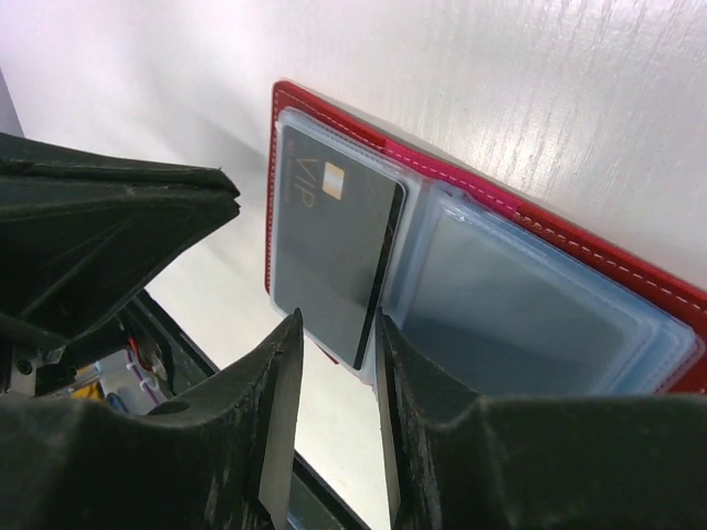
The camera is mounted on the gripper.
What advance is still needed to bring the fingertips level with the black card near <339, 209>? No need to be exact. Estimated 3 centimeters.
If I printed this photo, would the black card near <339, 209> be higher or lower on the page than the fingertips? The black card near <339, 209> is higher in the photo.
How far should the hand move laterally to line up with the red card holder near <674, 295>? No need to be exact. Should be 7 centimeters to the right.
